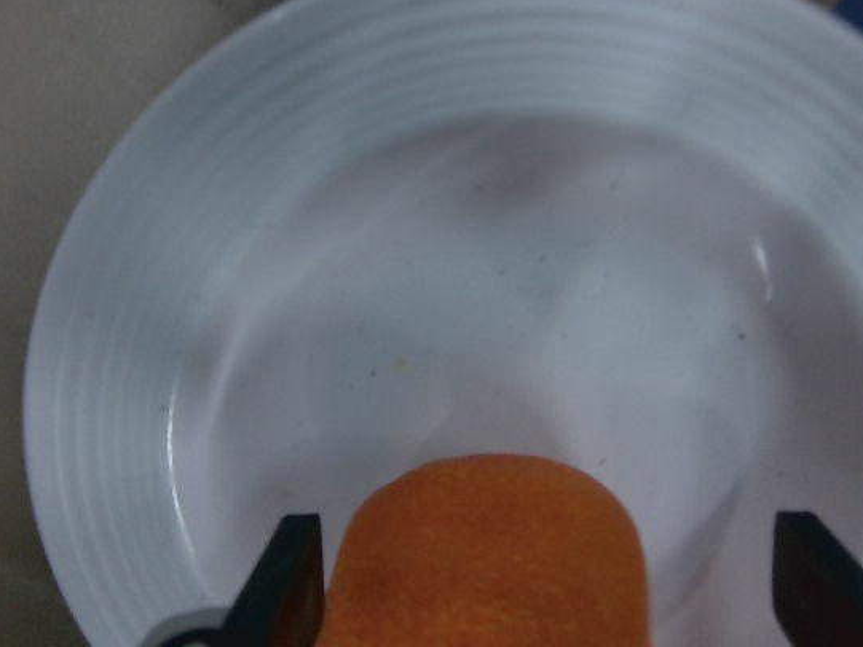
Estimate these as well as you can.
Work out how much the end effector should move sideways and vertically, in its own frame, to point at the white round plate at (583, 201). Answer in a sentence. To line the gripper up with the white round plate at (583, 201) in its own frame, it should move 0.4 inches right and 2.8 inches up.
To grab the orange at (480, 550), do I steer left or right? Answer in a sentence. The side of the gripper that the orange at (480, 550) is on is the left.
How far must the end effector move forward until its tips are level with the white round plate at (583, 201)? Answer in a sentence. The along-axis distance from the fingertips to the white round plate at (583, 201) works out to 0.5 inches.
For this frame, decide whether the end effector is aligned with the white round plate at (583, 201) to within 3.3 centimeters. No.
